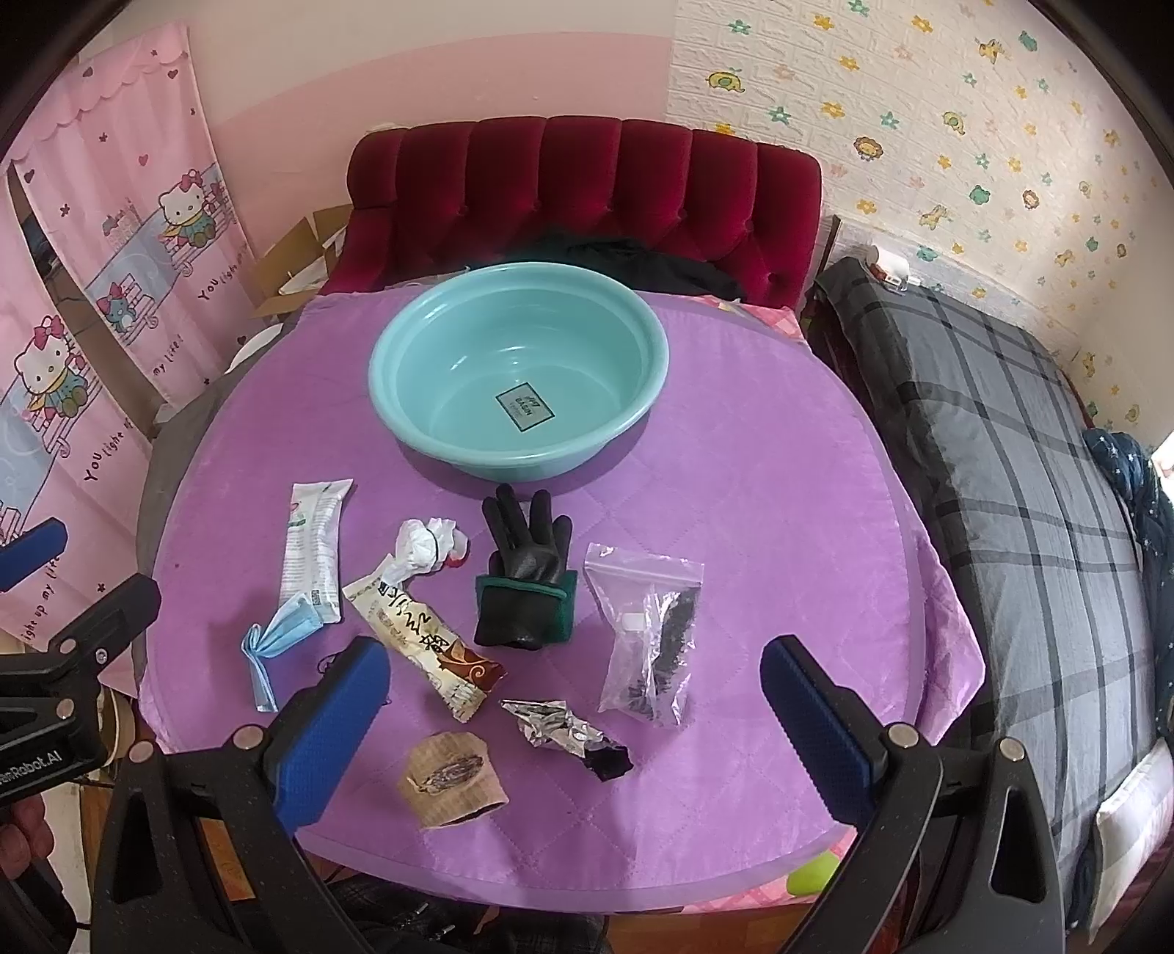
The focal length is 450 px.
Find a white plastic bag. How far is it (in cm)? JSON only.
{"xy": [646, 594], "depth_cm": 35.1}
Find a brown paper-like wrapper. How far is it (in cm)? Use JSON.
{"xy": [450, 783], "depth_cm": 26.1}
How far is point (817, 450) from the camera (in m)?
0.431
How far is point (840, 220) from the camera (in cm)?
94.8
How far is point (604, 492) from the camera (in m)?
0.414
